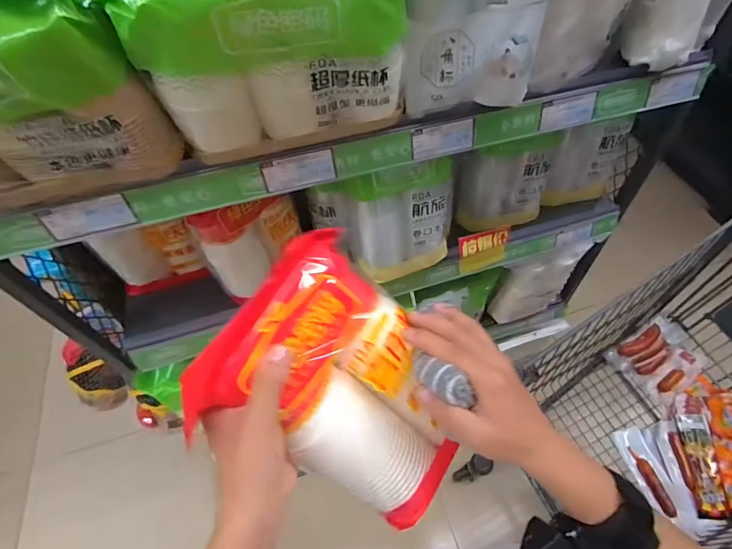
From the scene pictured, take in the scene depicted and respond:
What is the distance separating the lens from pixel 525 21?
14.57 inches

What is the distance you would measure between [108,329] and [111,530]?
3.101 feet

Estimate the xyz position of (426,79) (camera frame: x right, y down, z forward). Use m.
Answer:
(0.062, -0.197, 0.411)

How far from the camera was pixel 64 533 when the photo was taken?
1.22 meters

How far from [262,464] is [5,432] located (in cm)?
171.3

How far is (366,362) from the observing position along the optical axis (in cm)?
31.0

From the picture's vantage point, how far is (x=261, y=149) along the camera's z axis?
43.5cm

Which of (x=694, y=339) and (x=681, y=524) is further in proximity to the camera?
(x=694, y=339)

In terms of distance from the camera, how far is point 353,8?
1.009 feet

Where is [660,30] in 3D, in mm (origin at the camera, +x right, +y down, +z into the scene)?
(332, -274, 433)

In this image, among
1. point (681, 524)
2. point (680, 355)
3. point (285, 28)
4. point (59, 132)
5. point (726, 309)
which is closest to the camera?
point (285, 28)

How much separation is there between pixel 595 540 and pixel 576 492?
41mm

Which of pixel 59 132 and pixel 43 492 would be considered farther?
pixel 43 492

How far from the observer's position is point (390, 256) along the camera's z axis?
630 millimetres

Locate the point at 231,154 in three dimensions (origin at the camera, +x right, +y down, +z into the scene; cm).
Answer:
(-13.3, -12.2, 42.7)

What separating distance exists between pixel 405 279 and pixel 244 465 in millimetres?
450

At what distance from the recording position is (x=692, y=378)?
875mm

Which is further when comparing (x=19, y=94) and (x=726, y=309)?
(x=726, y=309)

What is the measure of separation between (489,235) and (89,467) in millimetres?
1371

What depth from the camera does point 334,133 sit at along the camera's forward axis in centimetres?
43.3

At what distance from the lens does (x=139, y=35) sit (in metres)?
0.30

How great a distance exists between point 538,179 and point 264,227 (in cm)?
42.0

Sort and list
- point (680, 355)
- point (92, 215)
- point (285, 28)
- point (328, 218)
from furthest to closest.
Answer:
1. point (680, 355)
2. point (328, 218)
3. point (92, 215)
4. point (285, 28)
